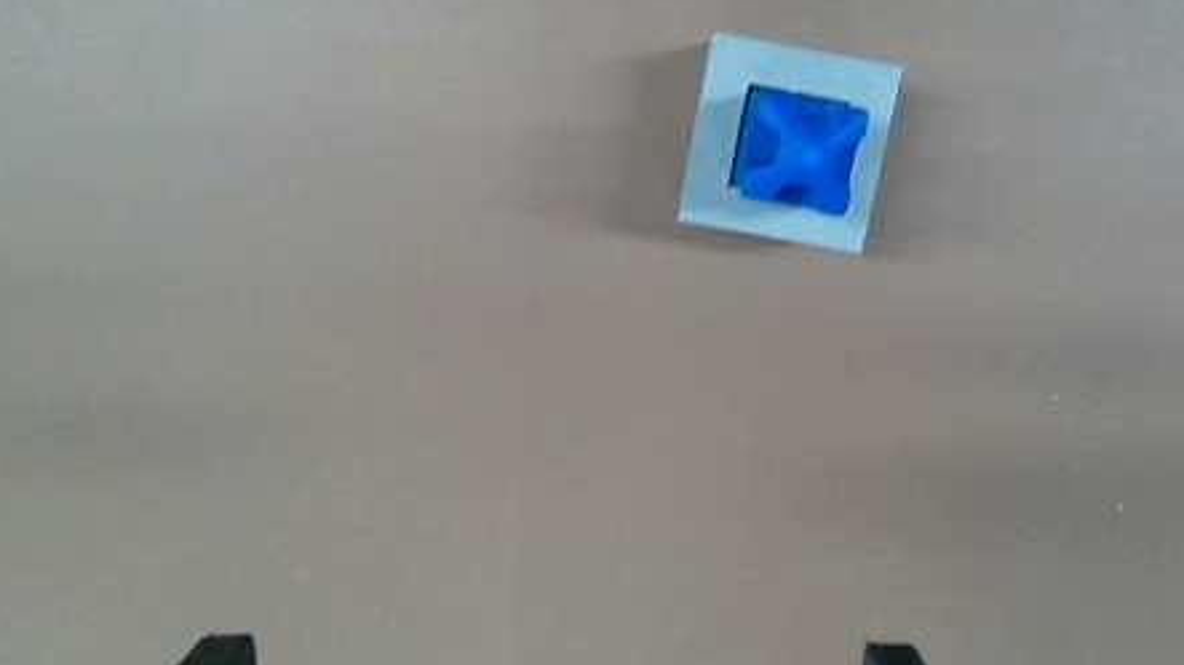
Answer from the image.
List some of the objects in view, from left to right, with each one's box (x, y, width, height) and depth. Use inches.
1. blue plastic block: [679, 32, 222, 222]; 18.6 in
2. light blue square box: [679, 32, 224, 222]; 19.0 in

